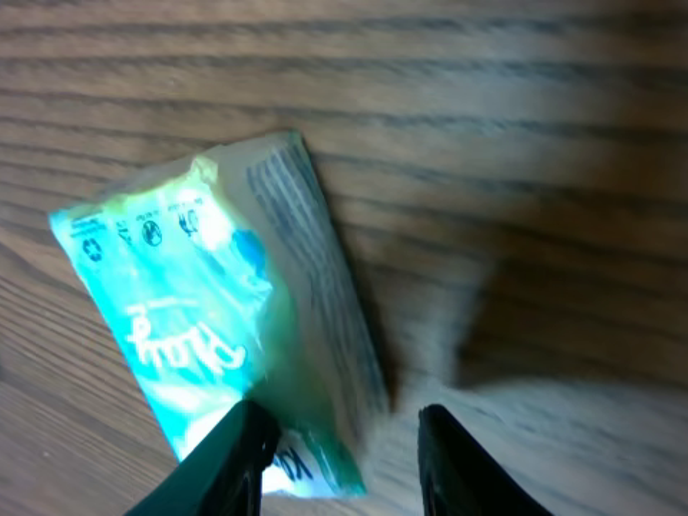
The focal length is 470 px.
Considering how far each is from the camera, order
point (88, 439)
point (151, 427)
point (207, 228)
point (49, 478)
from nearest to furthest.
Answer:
point (207, 228), point (151, 427), point (88, 439), point (49, 478)

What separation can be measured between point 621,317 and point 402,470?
68 mm

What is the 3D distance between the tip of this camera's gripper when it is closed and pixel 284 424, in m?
0.016

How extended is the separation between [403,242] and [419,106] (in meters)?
0.026

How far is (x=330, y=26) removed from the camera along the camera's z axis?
0.269 ft

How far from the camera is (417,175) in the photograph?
8.6cm

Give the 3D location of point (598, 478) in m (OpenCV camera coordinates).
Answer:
(0.053, 0.046, 0.096)

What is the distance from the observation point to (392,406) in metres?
0.112

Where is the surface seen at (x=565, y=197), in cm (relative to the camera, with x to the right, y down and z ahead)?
(3.7, -1.0, 7.7)

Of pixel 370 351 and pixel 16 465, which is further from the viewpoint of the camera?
pixel 16 465

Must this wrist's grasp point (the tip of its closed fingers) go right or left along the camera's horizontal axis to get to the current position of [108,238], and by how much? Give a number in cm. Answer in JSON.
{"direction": "left", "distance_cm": 4.4}

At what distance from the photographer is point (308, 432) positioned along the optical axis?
0.085 meters

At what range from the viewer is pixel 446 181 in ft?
0.277

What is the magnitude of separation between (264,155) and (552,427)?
0.080 metres

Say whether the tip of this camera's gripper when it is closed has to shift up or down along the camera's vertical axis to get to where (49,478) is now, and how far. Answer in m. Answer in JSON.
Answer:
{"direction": "down", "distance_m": 0.069}

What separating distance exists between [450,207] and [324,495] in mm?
61

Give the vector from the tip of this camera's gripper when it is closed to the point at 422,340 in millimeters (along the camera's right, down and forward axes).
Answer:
(15, -17, 6)

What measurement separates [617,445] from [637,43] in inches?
2.91

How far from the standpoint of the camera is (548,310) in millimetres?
86

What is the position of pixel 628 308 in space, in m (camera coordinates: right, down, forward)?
(0.050, 0.009, 0.080)

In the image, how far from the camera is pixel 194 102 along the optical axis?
0.101m

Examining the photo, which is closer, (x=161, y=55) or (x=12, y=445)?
(x=161, y=55)

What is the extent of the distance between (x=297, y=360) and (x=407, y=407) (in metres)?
0.040

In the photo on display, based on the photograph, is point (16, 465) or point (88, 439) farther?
point (16, 465)

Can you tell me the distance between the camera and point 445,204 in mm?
86

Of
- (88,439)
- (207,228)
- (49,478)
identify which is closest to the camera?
(207,228)

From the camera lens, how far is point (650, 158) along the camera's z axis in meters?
0.070
